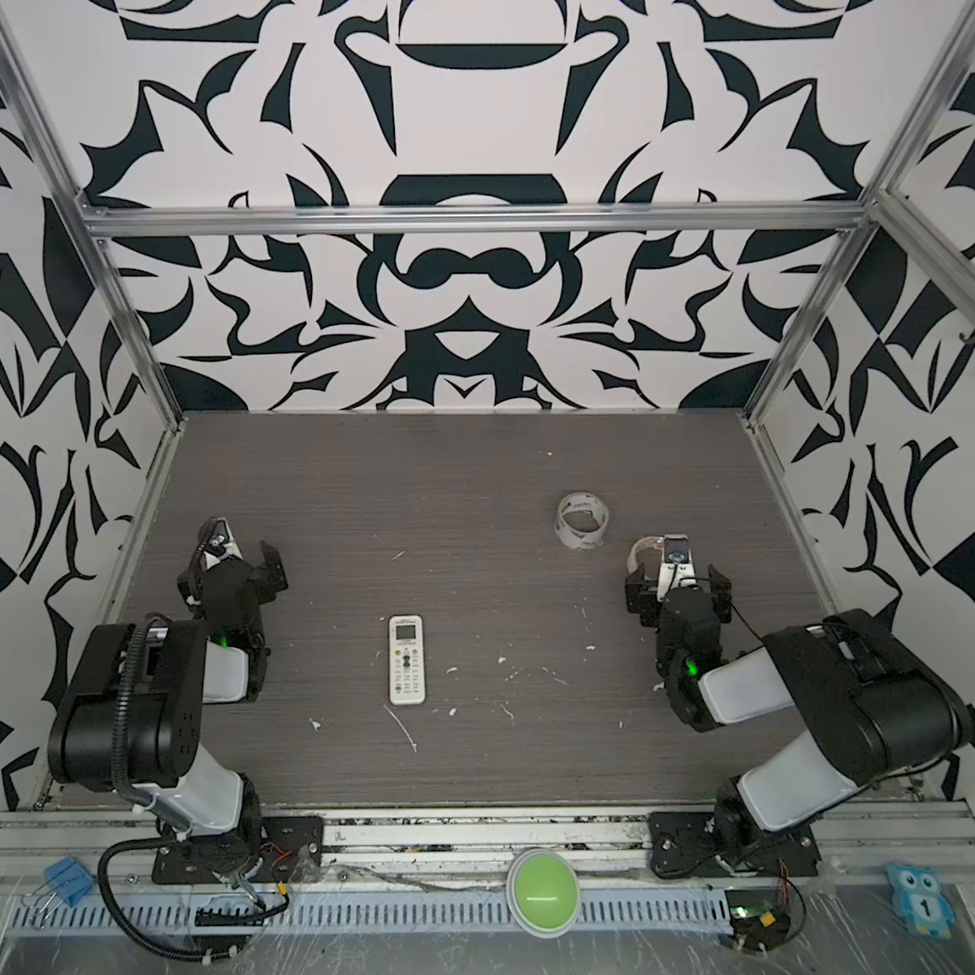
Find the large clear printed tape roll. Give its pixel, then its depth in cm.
(573, 539), 100.8 cm
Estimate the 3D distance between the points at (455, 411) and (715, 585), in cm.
60.3
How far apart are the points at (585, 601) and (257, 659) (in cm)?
50.9
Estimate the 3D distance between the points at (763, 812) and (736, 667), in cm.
15.1
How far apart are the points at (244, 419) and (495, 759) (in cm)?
80.5
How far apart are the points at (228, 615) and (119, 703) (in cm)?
28.6
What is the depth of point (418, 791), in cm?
80.7
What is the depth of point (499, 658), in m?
0.92
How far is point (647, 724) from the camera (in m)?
0.85
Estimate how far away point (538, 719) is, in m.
0.86
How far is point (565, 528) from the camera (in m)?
1.01
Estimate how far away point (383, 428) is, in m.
1.24
